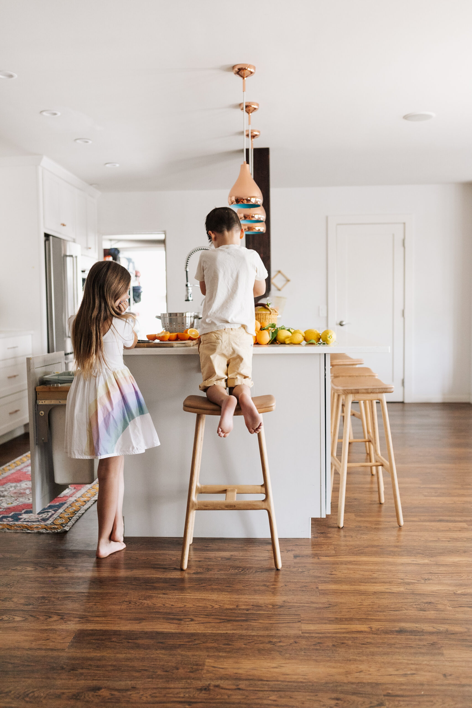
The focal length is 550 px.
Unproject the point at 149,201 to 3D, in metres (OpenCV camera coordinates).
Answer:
(-0.96, -1.69, 6.10)

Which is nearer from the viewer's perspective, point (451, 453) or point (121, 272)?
point (121, 272)

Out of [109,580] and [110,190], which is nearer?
[109,580]

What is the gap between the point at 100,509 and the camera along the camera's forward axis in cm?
231

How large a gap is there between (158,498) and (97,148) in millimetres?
3034

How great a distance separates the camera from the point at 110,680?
1519mm

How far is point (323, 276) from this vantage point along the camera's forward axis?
608 cm

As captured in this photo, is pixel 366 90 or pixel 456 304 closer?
pixel 366 90

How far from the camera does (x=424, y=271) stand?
19.8 ft

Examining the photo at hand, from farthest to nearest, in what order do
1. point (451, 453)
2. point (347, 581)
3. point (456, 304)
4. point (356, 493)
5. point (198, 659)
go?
point (456, 304) > point (451, 453) > point (356, 493) > point (347, 581) > point (198, 659)

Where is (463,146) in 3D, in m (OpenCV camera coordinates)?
(1.87, -1.70, 4.52)

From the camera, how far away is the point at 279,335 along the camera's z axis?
8.14 ft

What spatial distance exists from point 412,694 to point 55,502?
218 cm

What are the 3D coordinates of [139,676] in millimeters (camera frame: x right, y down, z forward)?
(-270, 899, 1535)

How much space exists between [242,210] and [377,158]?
2028 millimetres

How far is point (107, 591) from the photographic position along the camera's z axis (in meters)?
2.02

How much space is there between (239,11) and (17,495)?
2.72 metres

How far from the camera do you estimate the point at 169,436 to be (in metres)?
2.49

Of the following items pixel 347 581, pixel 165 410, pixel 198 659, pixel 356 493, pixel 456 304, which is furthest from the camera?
pixel 456 304

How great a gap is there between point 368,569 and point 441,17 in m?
2.38

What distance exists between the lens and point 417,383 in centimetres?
612

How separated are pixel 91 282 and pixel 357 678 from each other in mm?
1648

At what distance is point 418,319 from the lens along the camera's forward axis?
607cm
